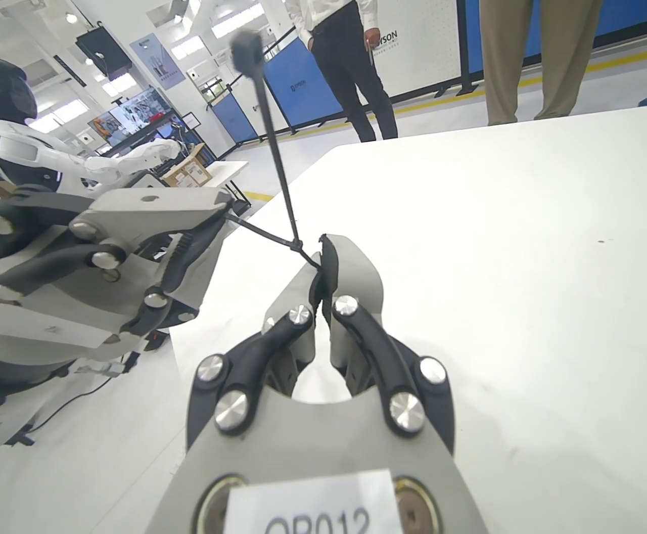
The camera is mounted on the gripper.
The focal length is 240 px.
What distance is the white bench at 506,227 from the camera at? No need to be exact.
24 centimeters
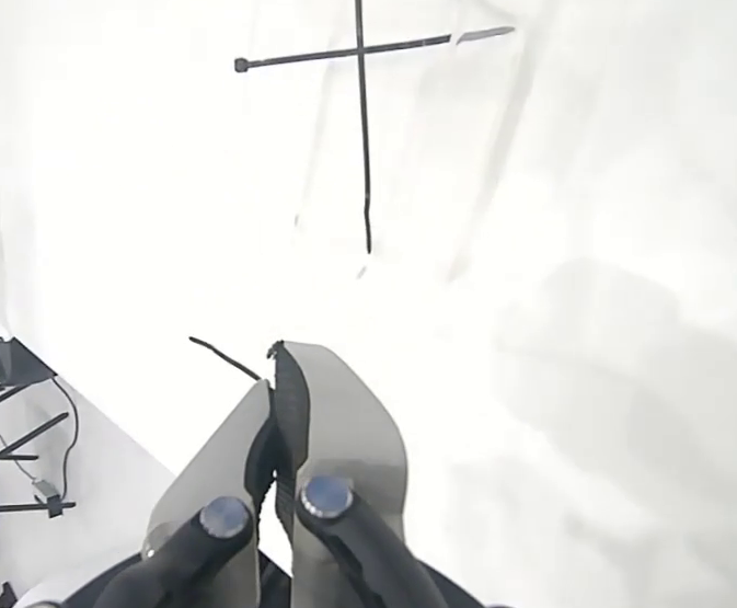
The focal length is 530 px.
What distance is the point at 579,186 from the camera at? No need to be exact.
18 centimeters
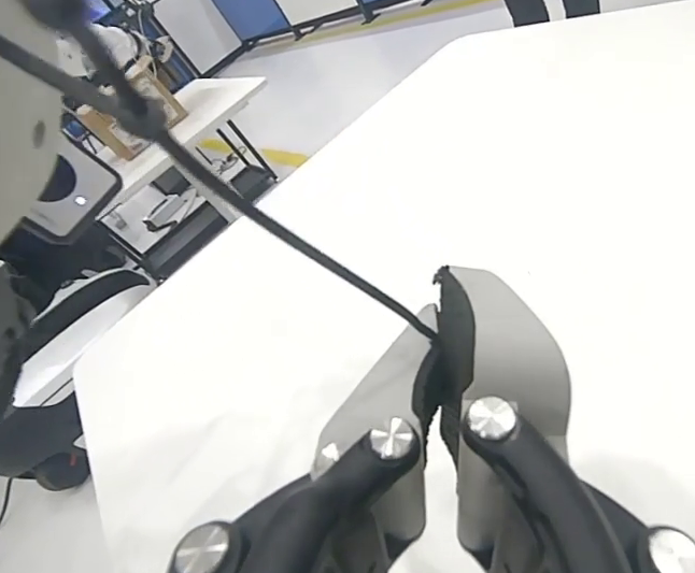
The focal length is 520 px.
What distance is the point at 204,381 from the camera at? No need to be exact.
38 centimeters
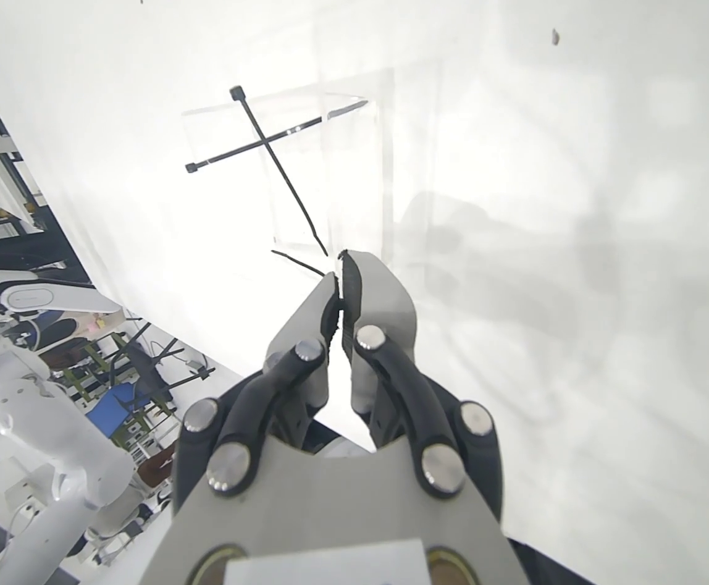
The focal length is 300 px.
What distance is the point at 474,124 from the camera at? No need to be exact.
11 centimeters
